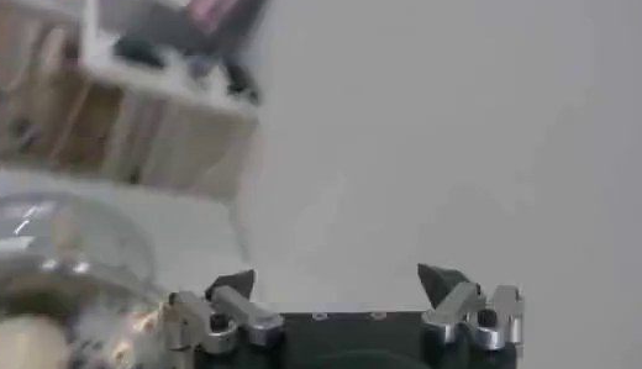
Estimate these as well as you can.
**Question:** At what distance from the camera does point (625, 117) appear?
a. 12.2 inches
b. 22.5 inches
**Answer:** a. 12.2 inches

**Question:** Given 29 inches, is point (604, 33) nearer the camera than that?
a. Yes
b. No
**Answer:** a. Yes

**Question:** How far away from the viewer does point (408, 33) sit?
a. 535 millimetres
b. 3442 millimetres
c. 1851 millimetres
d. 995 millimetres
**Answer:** a. 535 millimetres

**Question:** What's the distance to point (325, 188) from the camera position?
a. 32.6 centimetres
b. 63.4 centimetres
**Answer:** b. 63.4 centimetres

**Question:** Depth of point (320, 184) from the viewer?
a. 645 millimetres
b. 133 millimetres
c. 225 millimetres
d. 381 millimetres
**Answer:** a. 645 millimetres

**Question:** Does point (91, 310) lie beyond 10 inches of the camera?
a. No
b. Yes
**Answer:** b. Yes

